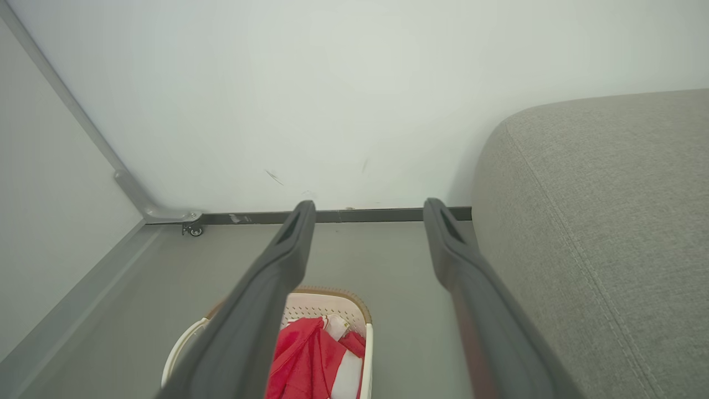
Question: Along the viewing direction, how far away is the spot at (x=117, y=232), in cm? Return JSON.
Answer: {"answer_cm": 78.4}

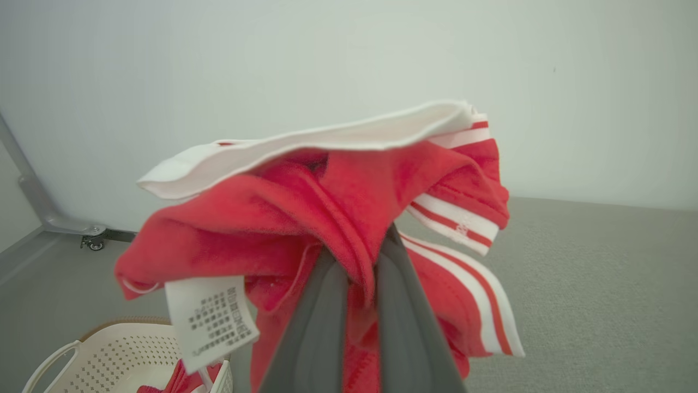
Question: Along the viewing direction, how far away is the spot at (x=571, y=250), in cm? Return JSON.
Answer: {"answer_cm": 38.1}

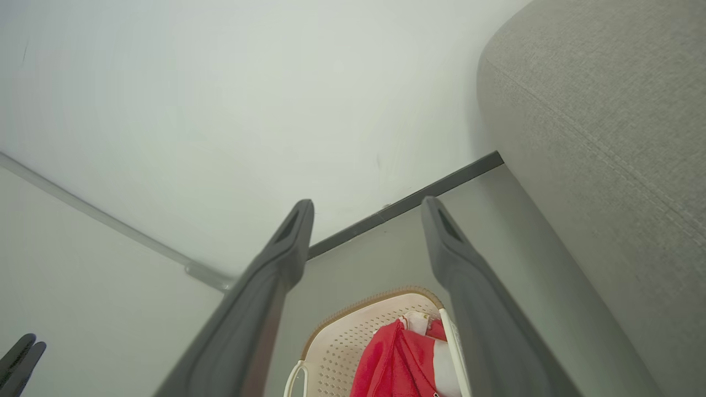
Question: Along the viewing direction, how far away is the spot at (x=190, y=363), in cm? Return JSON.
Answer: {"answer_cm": 5.4}

